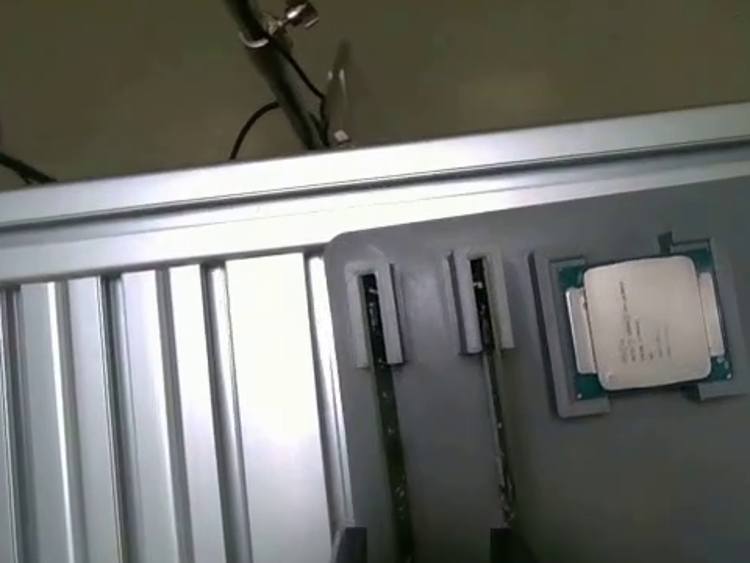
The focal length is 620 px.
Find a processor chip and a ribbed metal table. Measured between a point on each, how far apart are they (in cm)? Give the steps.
Processor chip: at (650, 326), depth: about 20.3 cm
Ribbed metal table: at (71, 452), depth: about 23.5 cm
Gap in the image plane: about 21.4 cm
Depth gap = 23.5 - 20.3 = 3.2 cm
Total distance = sqrt(gap in the image plane^2 + depth gap^2) = sqrt(21.4^2 + 3.2^2) = 21.6 cm
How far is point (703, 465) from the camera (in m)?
0.212
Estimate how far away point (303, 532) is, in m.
0.229
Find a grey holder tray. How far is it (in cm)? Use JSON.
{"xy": [666, 496], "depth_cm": 21.2}
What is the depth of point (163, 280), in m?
0.239
